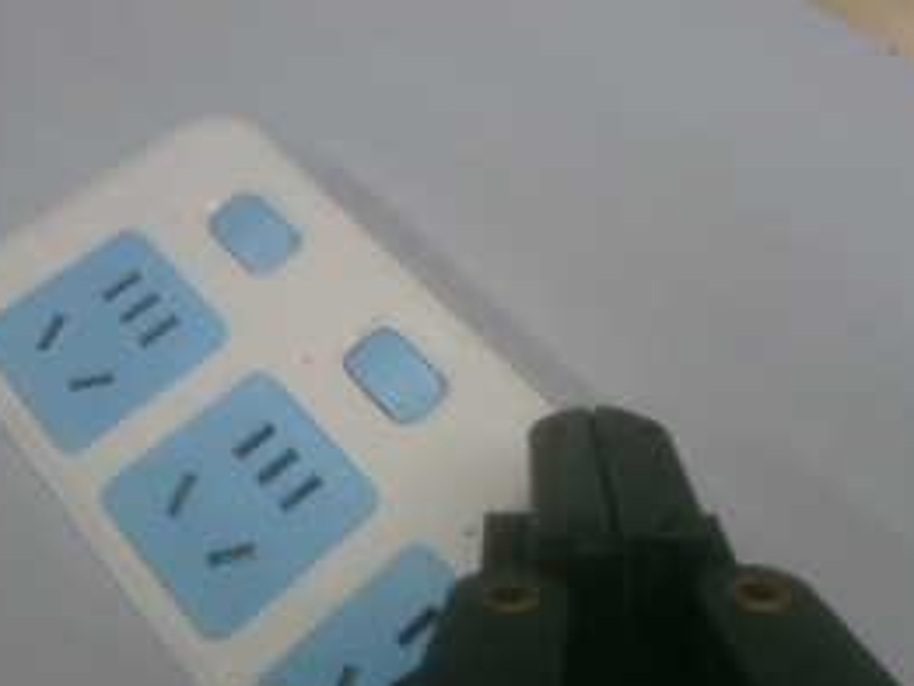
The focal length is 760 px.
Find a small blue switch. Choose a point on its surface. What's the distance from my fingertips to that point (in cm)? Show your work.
Where the fingertips would meet: pixel (584, 464), depth ≈ 11.2 cm
Small blue switch: pixel (250, 225), depth ≈ 14.6 cm
Ahead = object depth - fingertip depth = 14.6 - 11.2 = 3.4 cm
Right of the fingertips ≈ -6.1 cm
Down from the fingertips ≈ -4.4 cm
Distance = √(ahead² + right² + down²) = √(3.4² + (-6.1)² + (-4.4)²) = 8.3 cm
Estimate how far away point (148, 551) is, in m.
0.121
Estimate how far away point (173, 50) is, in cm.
20.1
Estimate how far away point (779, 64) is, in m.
0.202
